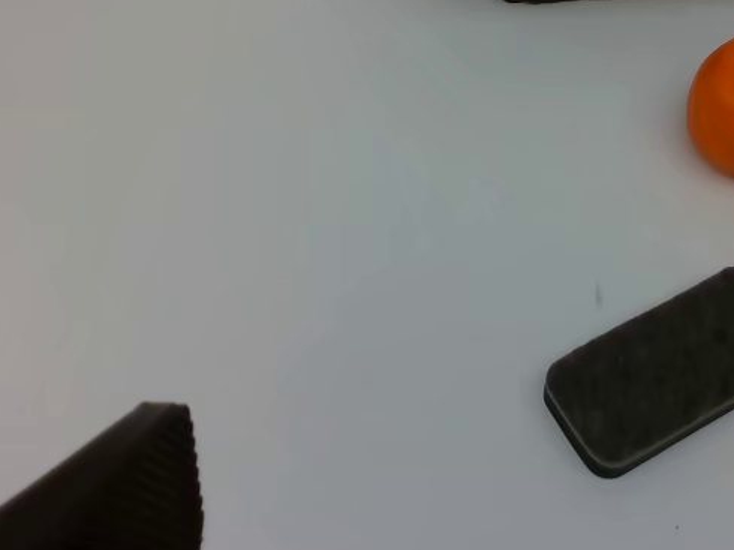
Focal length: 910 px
finger-to-eraser at (679, 369) gap (millimetres):
271
